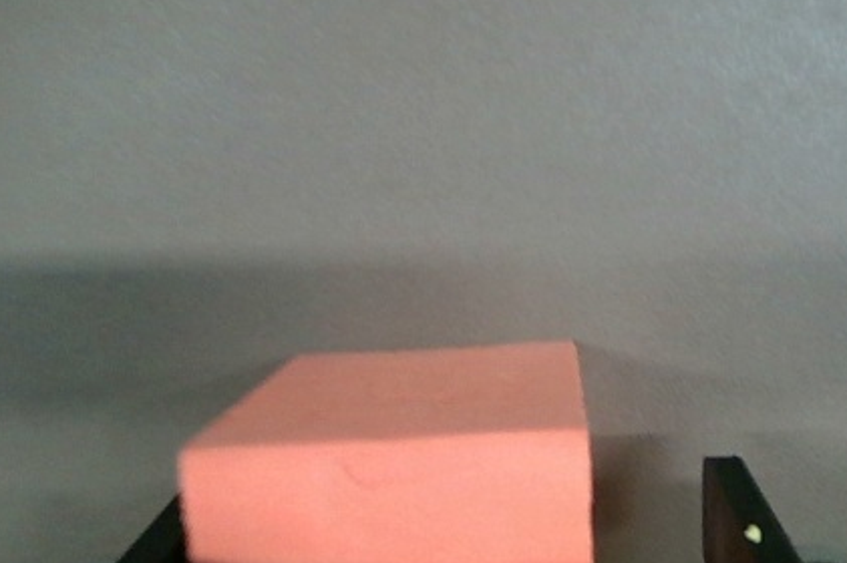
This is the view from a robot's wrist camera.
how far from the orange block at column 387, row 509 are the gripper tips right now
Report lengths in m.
I'd put it at 0.055 m.
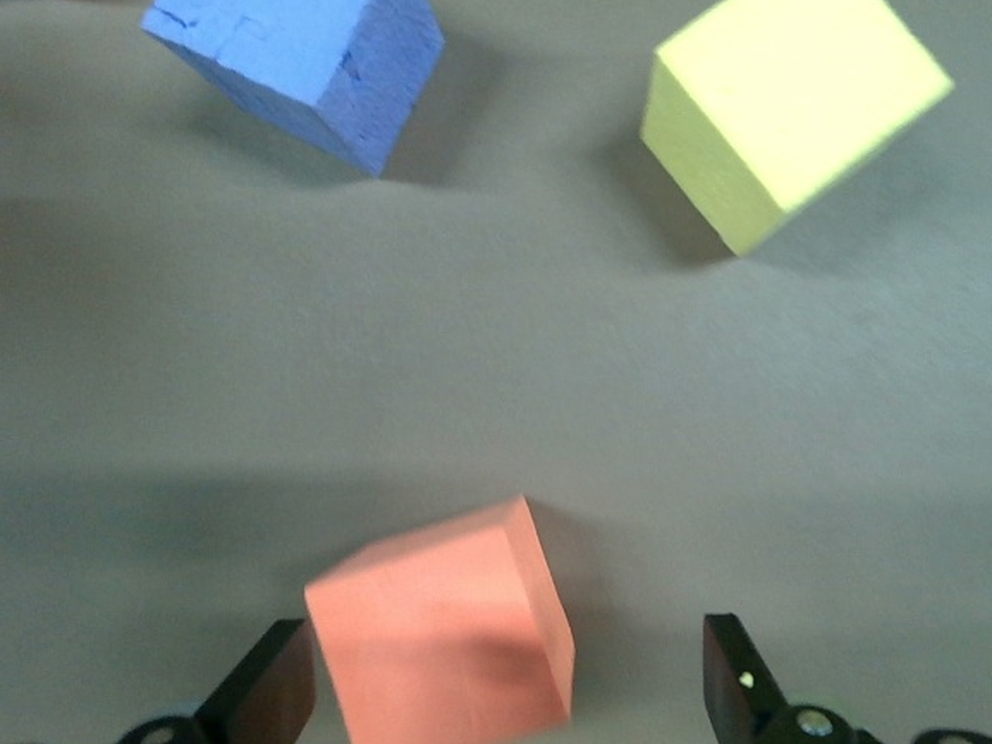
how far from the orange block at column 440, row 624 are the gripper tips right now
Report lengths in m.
I'd put it at 0.032 m.
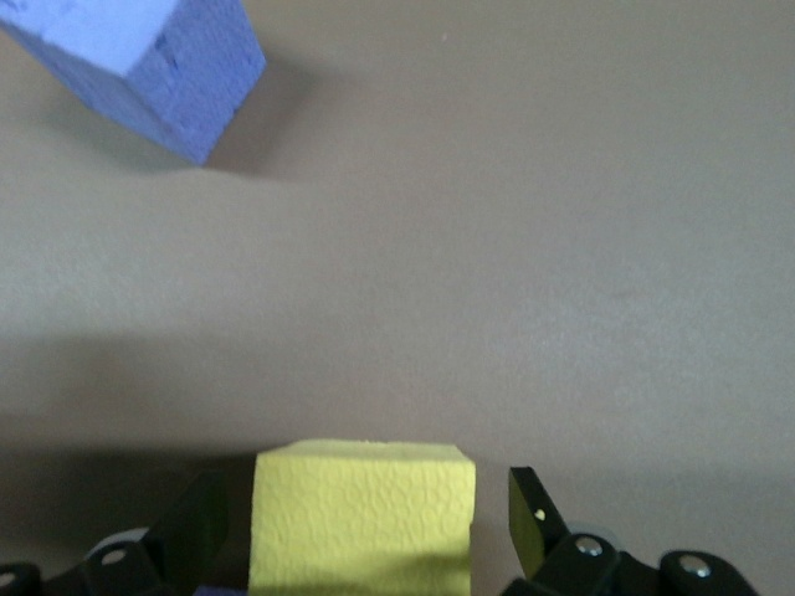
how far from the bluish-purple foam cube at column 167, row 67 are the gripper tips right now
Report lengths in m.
I'd put it at 0.159 m.
